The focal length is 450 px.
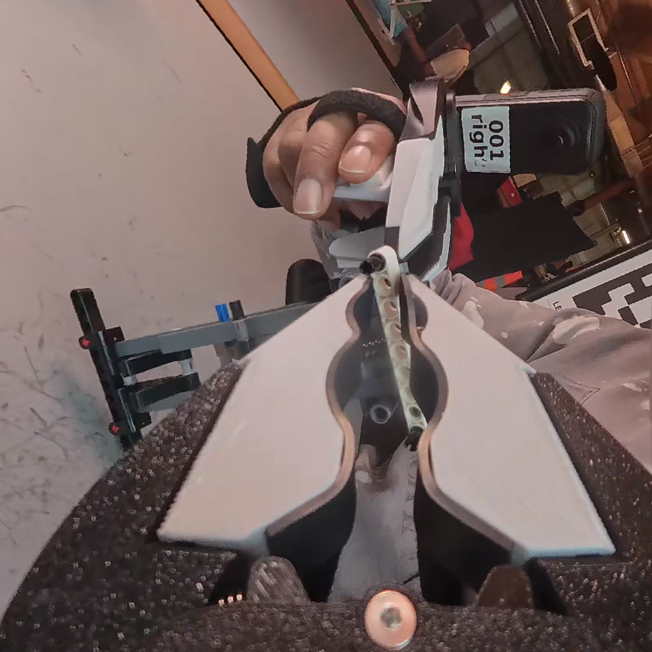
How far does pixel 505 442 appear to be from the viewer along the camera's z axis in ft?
0.248

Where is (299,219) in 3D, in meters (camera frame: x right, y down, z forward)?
(-0.027, -0.134, 0.575)

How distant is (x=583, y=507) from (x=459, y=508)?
19 millimetres

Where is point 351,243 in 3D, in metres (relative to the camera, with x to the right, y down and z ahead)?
(0.015, -0.042, 0.229)

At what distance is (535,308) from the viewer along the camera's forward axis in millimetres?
470

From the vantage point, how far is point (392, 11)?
8.971ft

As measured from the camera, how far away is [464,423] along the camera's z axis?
0.080 m

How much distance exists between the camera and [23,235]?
28.8 centimetres

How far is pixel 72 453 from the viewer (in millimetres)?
250

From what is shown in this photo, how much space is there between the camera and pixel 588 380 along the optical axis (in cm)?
37.8

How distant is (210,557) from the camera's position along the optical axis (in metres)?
0.065

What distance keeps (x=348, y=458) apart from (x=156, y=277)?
304 mm

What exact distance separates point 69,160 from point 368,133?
0.768 ft

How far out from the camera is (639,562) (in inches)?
2.20

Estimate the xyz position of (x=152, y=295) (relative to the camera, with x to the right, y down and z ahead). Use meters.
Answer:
(-0.118, -0.022, 0.339)
